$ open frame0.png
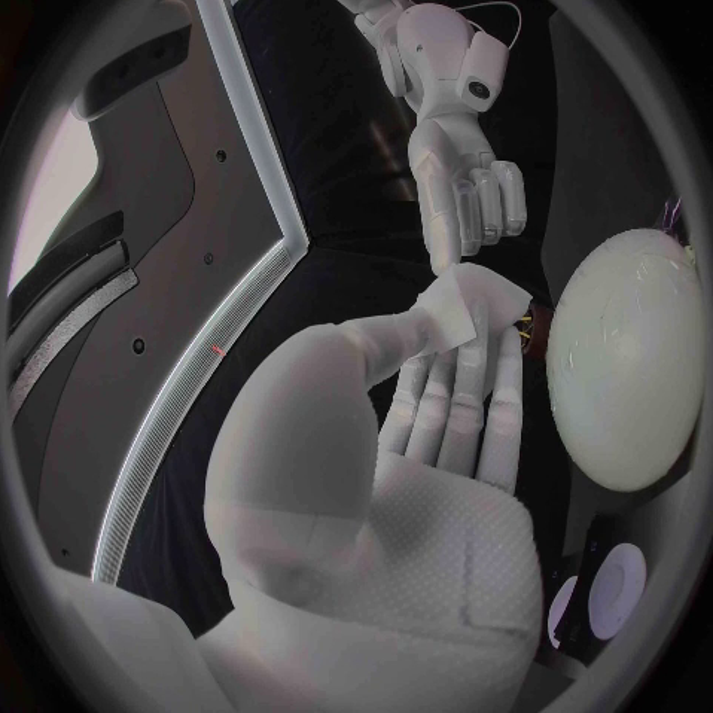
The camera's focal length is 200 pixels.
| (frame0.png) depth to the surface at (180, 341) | 1.035 m |
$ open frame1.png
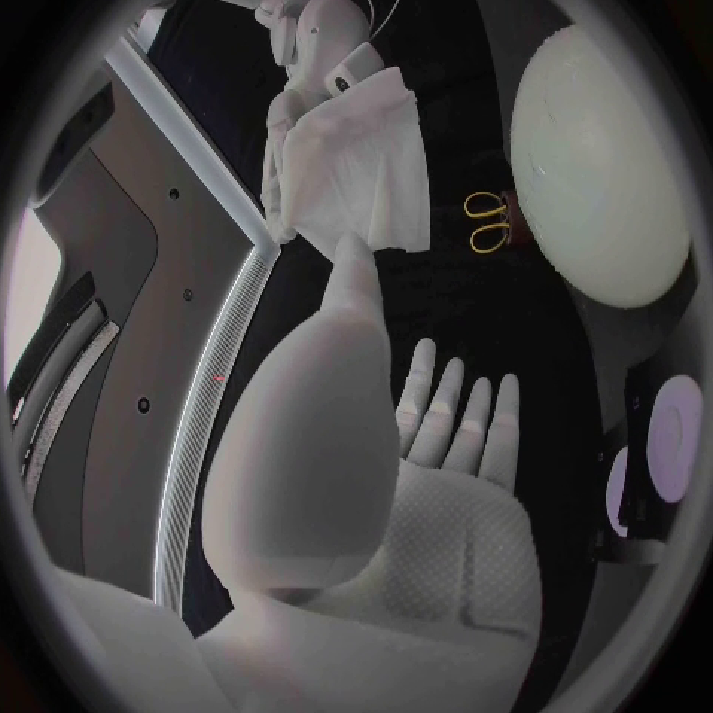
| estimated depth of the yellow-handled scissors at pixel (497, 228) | 0.324 m |
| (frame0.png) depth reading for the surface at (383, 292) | 1.049 m |
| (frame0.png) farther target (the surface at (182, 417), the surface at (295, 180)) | the surface at (295, 180) |
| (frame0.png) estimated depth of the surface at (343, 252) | 1.409 m |
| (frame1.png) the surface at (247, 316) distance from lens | 1.407 m |
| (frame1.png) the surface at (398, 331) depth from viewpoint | 0.722 m |
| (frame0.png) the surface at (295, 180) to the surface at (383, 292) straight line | 1.036 m |
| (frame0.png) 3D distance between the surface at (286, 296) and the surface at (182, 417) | 1.050 m |
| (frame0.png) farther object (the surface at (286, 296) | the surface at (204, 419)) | the surface at (286, 296) |
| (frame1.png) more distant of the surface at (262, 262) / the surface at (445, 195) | the surface at (262, 262) |
